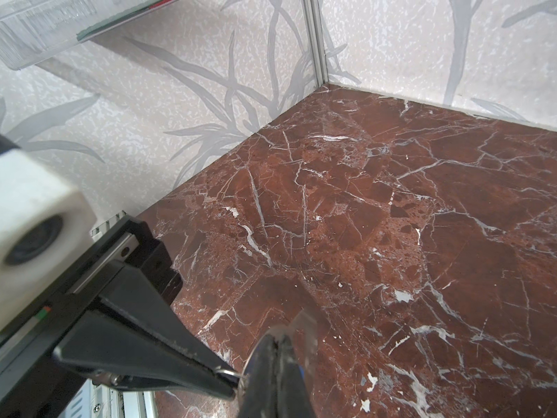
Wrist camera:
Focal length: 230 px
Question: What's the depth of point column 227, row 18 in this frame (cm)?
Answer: 58.3

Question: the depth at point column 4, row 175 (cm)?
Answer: 6.1

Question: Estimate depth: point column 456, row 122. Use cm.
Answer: 46.7

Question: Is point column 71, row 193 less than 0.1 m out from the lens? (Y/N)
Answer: Y

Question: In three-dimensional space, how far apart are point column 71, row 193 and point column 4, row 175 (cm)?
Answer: 1.5

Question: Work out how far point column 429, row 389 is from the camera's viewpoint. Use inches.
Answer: 9.6

